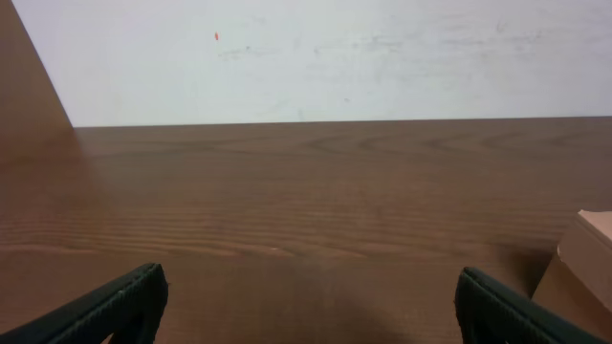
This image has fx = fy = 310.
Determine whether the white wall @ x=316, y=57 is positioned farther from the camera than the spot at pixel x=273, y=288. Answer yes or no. Yes
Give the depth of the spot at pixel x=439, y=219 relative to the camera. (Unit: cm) It's roughly 36.2 cm from the lens.
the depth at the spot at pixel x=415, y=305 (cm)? 27.1 cm, roughly.
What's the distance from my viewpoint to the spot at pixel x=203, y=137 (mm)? Roughly 582 mm.
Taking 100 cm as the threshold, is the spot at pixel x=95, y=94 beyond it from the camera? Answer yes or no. No
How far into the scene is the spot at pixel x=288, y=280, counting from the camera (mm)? Maybe 300 mm.
